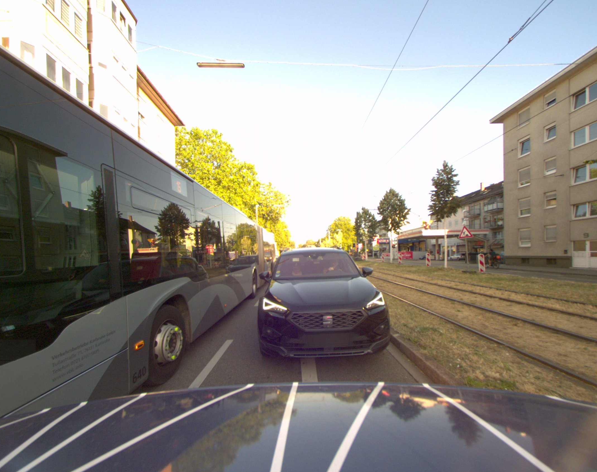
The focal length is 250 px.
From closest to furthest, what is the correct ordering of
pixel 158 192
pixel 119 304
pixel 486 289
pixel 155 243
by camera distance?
pixel 119 304 → pixel 158 192 → pixel 155 243 → pixel 486 289

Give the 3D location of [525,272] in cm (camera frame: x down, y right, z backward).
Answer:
(279, 1722, -1920)

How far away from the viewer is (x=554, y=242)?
66.5 feet

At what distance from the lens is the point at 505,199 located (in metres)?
25.2

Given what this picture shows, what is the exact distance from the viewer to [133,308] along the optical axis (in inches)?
98.9

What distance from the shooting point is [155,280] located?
2.92m

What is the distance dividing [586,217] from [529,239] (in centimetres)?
451

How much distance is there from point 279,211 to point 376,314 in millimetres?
47467

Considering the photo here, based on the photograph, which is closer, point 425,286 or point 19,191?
point 19,191

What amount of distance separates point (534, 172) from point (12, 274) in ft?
101

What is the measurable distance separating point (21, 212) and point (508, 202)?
3205 cm

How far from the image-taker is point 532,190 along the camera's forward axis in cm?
2248

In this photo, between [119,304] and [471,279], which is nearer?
[119,304]

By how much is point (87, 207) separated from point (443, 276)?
1670cm

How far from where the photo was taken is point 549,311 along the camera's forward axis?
21.1ft

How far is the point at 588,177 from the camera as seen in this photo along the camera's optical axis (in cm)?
1970

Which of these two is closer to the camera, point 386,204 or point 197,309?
point 197,309

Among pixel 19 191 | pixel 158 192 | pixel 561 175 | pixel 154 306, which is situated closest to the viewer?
pixel 19 191

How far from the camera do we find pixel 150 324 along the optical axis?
268 cm

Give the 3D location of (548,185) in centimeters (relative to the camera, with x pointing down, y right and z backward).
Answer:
(-395, 2020, -2110)

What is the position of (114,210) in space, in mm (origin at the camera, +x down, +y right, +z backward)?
(-221, -1687, -2328)

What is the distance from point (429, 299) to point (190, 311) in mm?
7571

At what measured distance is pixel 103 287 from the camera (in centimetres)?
205
